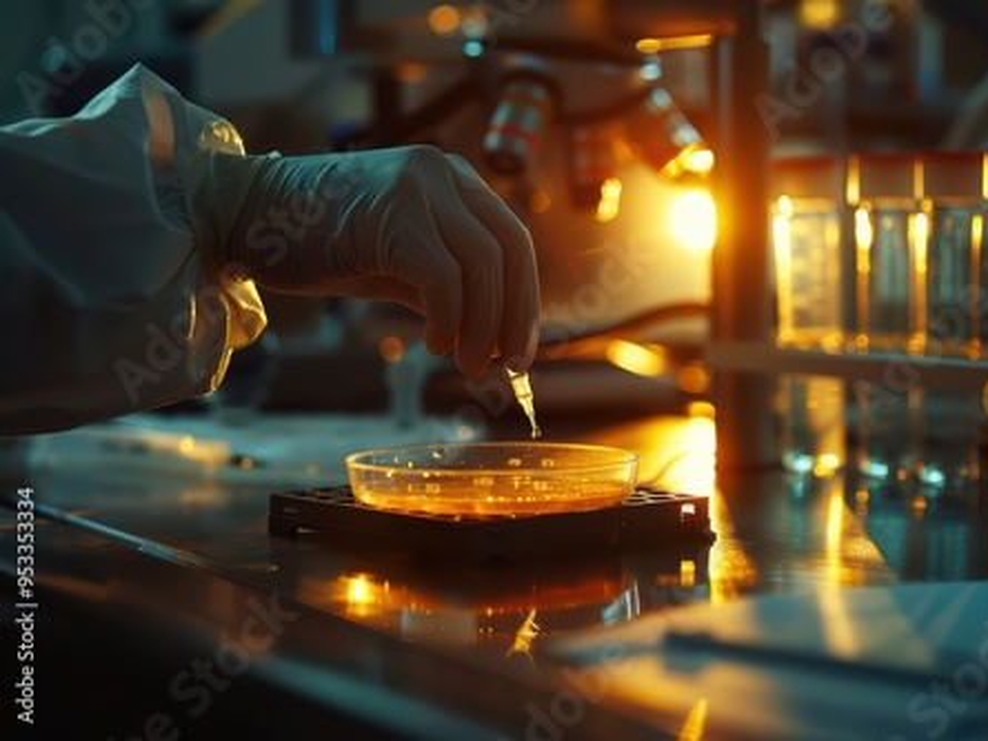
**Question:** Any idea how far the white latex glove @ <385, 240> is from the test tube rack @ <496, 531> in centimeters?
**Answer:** 11cm.

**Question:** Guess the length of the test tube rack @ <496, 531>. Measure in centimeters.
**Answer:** 14cm.

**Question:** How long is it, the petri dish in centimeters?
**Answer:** 9cm.

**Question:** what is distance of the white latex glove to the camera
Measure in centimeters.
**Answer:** 76cm.

